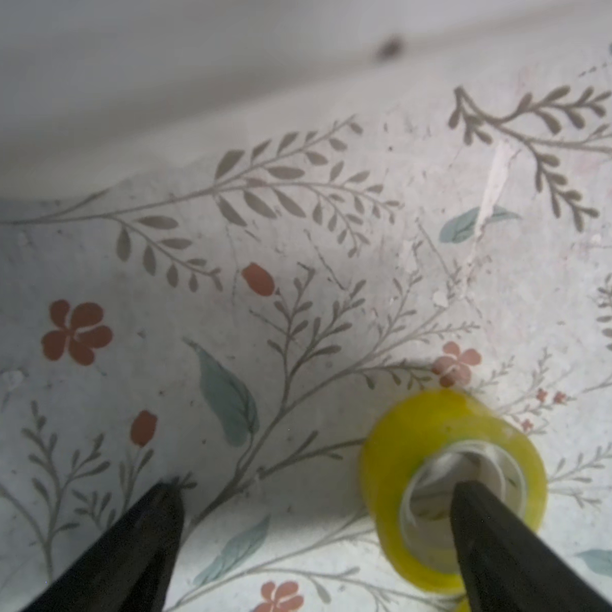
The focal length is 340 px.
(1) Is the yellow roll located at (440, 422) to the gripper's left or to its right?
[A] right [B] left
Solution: [A]
